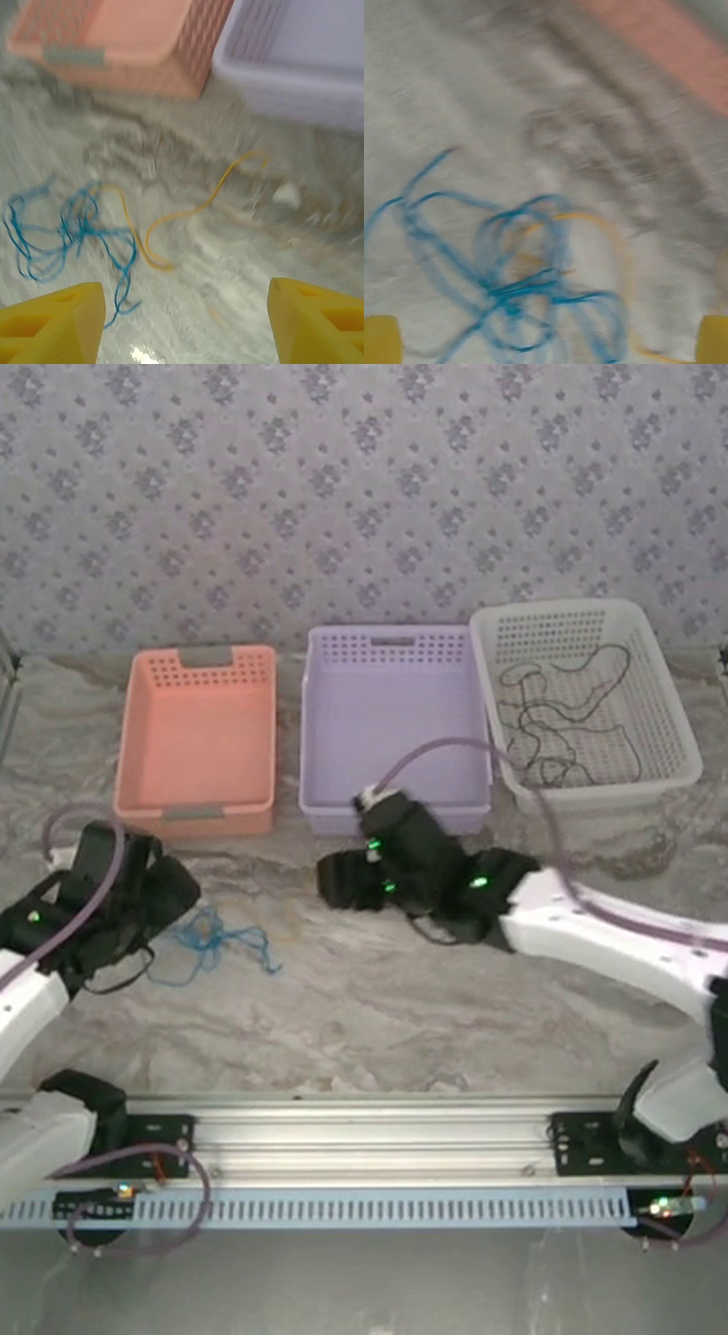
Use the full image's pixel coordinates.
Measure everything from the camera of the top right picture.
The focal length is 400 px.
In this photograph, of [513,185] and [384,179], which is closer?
[384,179]

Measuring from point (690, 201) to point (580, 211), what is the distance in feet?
0.27

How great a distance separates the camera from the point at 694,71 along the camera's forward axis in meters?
0.24

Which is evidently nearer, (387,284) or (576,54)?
(387,284)

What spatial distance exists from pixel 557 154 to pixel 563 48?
64 mm

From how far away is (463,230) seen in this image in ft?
0.70

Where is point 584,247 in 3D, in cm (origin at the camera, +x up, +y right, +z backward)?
(-3.9, 2.3, -23.9)

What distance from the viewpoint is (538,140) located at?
0.761 feet

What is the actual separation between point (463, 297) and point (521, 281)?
3.3 centimetres

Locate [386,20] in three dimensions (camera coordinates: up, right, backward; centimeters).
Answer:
(8.3, -8.2, -20.5)

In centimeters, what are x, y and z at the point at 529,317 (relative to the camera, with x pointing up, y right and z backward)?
(-7.6, -0.9, -22.6)

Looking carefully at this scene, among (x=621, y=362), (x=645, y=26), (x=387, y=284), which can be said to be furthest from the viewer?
(x=621, y=362)

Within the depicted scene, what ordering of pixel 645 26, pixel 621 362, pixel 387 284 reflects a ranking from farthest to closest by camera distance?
1. pixel 621 362
2. pixel 645 26
3. pixel 387 284

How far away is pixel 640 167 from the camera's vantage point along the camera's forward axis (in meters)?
0.26

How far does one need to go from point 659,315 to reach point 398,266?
0.533 ft

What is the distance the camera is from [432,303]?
0.680 feet

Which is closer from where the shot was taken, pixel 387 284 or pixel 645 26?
pixel 387 284

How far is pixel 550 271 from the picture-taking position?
23.1 centimetres

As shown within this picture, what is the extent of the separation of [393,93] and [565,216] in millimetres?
115

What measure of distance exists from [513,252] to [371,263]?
73 millimetres

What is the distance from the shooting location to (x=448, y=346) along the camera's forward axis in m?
0.21

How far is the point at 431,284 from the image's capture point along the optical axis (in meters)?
0.21

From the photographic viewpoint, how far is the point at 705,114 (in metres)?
0.28
